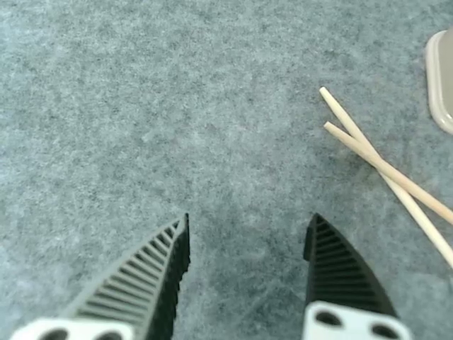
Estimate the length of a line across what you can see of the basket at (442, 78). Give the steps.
Real size ≈ 5.0 cm
Edges: (439, 32), (439, 125)
Apparent size = 125 - 32 = 93 px
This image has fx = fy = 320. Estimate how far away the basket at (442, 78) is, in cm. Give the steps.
Distance from the camera = focal length · real size / apparent size = 320 · 5.0 / 93 = 17.2 cm
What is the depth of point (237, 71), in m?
0.167
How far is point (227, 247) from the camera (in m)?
0.150
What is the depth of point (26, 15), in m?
0.172
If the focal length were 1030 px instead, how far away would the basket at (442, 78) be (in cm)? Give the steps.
Distance from the camera = focal length · real size / apparent size = 1030 · 5.0 / 93 = 55.4 cm
